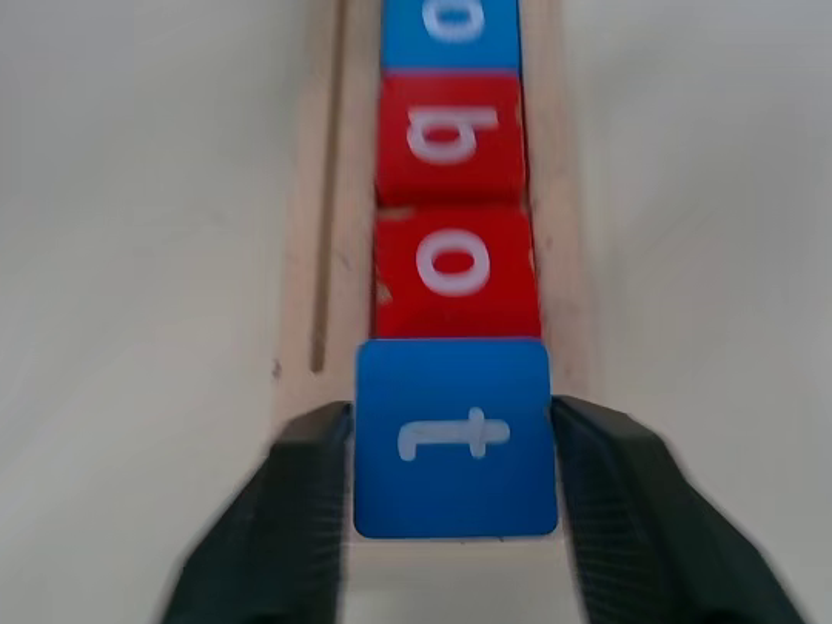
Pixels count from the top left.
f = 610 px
### Tell me the distance between the camera and the small blue block at x=452, y=422.
9.6 cm.

### How about the small blue block at x=452, y=422, does it exceed 6 cm across? Return a boolean.
False

